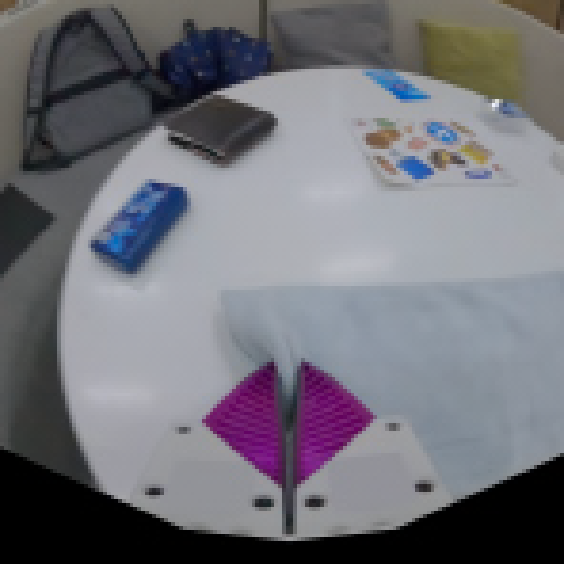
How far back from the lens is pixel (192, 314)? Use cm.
25.3

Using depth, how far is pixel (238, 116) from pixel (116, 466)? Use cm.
39.0

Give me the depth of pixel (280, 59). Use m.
0.952

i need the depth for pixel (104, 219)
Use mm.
307

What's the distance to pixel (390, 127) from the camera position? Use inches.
16.2

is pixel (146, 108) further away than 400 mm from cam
Yes

